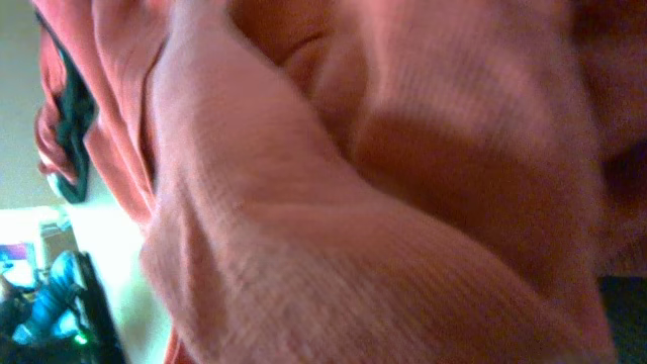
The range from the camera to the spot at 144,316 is 340 mm.
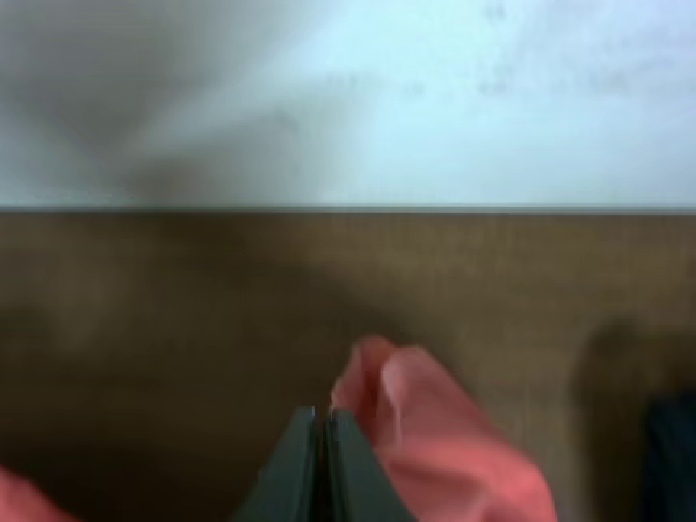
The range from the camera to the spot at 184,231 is 303 mm.
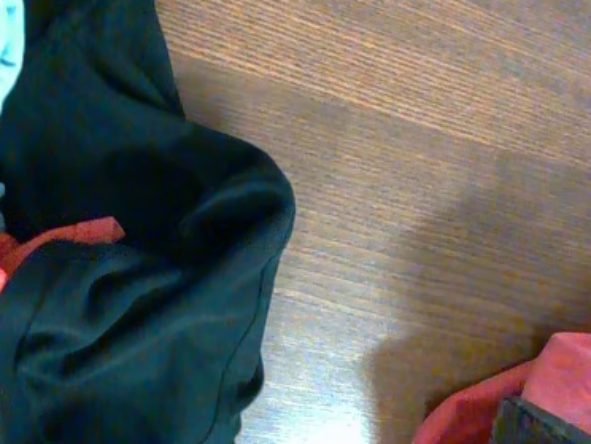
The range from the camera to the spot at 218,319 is 214 mm.
